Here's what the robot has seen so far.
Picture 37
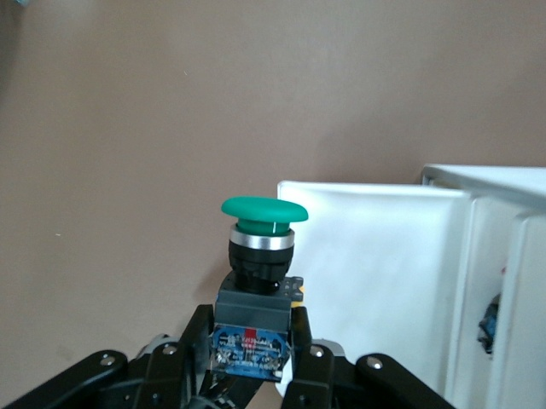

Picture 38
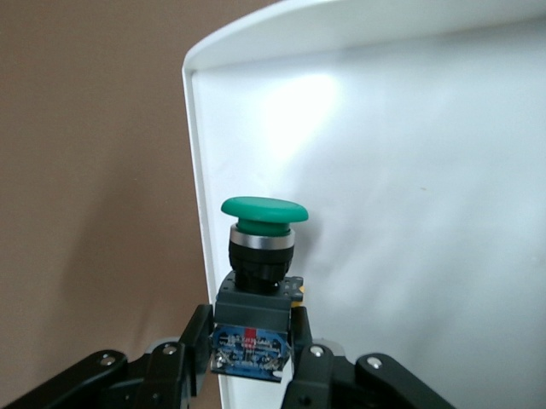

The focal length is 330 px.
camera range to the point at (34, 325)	364 millimetres
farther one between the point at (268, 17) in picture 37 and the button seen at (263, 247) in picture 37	the point at (268, 17) in picture 37
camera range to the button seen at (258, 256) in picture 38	142 millimetres
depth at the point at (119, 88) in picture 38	297 millimetres
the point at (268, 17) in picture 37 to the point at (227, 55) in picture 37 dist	70 millimetres
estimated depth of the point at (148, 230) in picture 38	307 millimetres
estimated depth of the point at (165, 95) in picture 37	455 millimetres
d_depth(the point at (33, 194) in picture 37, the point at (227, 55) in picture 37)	93 millimetres
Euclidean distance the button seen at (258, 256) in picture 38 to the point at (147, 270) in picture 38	211 millimetres
